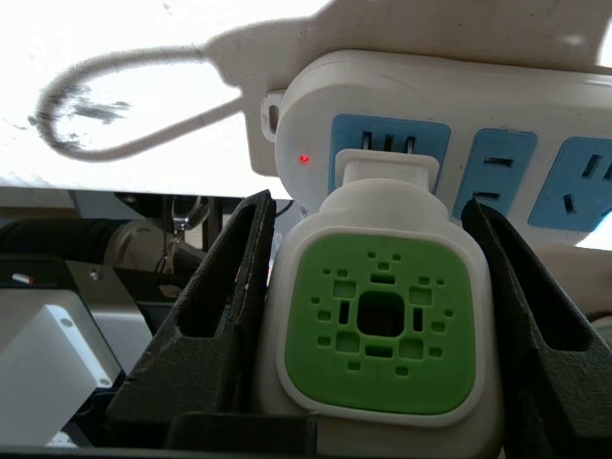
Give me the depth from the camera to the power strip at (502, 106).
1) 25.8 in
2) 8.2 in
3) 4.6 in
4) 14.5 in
3) 4.6 in
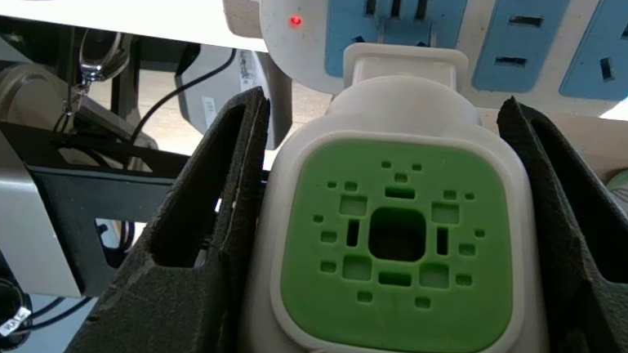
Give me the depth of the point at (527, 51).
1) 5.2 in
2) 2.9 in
1) 5.2 in
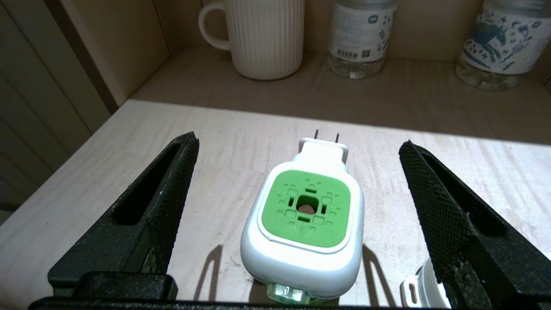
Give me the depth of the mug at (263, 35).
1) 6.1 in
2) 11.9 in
2) 11.9 in
